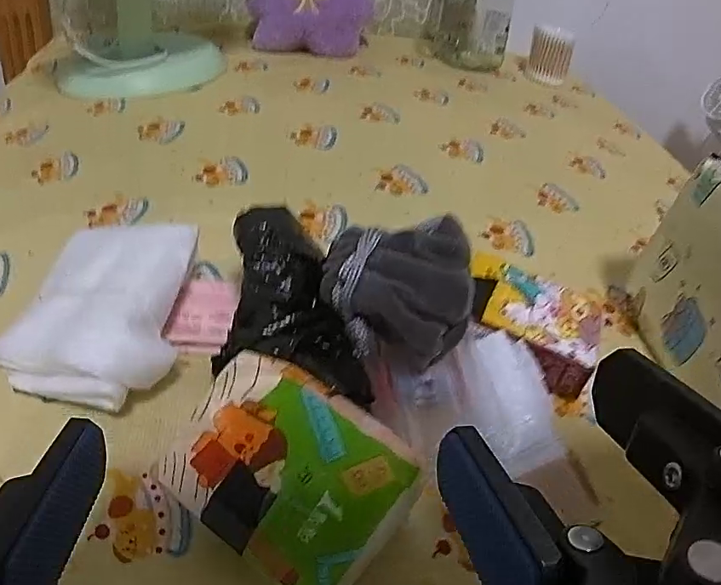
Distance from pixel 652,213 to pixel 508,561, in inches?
14.7
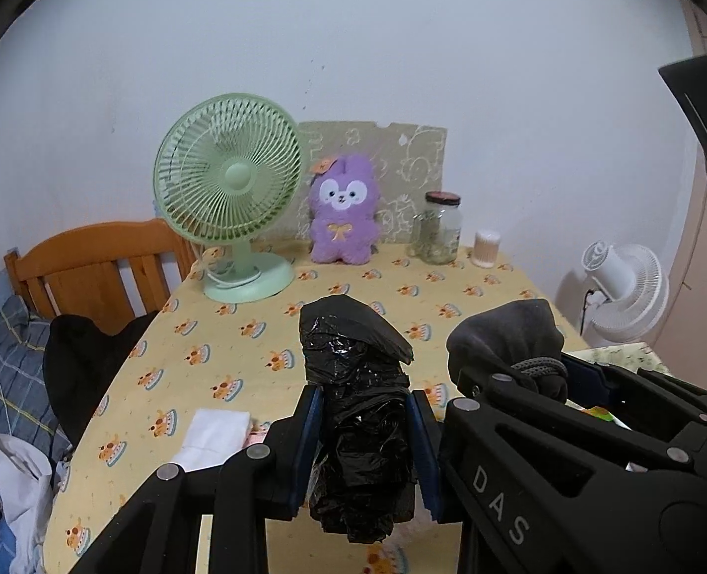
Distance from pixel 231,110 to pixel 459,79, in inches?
19.1
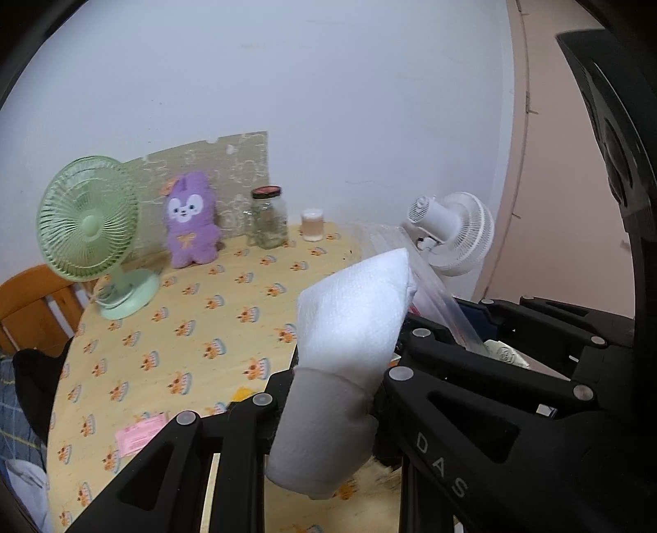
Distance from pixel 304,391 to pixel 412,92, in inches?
34.1
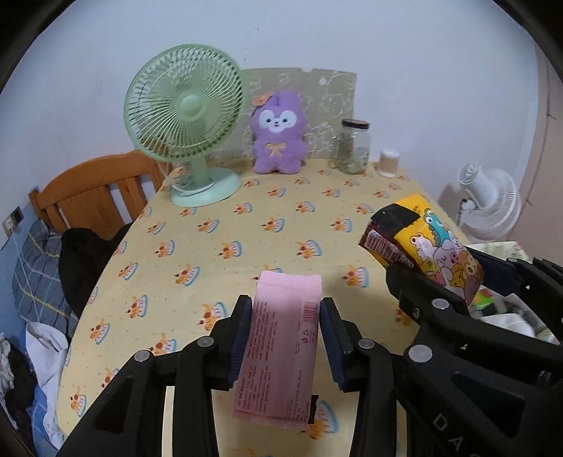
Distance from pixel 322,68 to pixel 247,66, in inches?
7.7
